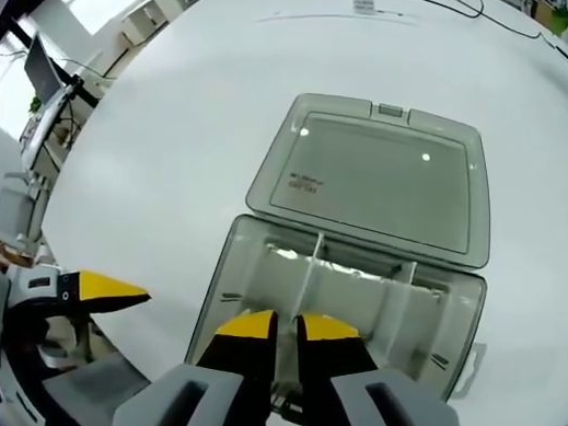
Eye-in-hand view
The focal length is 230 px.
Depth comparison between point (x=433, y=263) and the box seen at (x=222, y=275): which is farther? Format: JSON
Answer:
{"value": "box seen at (x=222, y=275)"}
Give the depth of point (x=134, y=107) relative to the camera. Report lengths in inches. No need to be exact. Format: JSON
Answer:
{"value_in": 13}
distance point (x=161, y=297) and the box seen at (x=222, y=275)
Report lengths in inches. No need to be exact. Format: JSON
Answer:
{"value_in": 4}
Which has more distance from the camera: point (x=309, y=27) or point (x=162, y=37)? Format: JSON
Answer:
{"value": "point (x=162, y=37)"}
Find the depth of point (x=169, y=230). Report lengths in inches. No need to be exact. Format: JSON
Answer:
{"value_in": 9}
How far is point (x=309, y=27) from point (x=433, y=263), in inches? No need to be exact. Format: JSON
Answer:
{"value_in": 15}
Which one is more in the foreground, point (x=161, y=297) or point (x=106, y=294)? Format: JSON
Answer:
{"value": "point (x=106, y=294)"}
